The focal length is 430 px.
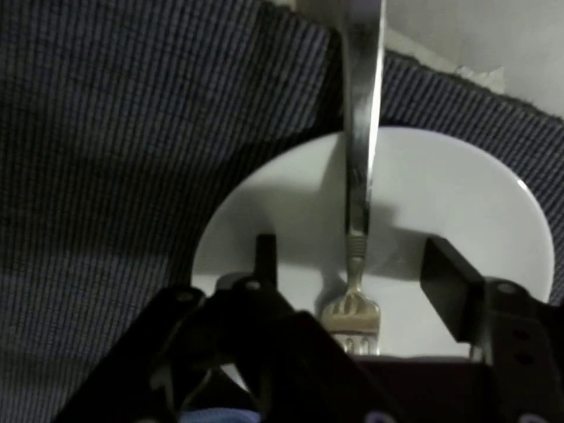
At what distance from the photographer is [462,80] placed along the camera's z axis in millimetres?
147

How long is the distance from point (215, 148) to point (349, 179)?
0.050 m

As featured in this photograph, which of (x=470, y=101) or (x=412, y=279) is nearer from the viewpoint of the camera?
(x=470, y=101)

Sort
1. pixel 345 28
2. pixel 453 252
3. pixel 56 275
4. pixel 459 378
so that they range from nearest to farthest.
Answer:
pixel 459 378 < pixel 345 28 < pixel 453 252 < pixel 56 275

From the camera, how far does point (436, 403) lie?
8.4 cm

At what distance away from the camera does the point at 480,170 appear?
150mm

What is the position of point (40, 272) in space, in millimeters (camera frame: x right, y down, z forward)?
(-103, 26, 183)

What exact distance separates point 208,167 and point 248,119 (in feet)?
0.078

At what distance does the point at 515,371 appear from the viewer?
83 millimetres

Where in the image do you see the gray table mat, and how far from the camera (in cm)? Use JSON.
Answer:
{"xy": [76, 147], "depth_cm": 15.8}

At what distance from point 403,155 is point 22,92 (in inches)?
5.26

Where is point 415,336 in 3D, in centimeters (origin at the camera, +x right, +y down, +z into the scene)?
(5.6, 5.3, 18.2)

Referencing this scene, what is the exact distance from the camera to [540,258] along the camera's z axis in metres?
0.163

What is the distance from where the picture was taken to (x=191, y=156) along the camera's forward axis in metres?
0.160

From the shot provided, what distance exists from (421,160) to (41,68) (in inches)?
5.24

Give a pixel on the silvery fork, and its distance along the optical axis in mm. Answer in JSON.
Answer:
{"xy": [363, 117], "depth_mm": 138}

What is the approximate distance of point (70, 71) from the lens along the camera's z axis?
0.146 m

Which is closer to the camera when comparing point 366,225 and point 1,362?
point 366,225

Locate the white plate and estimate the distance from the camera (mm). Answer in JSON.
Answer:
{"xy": [464, 183], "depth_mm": 153}

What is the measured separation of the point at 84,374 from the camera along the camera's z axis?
0.209 m
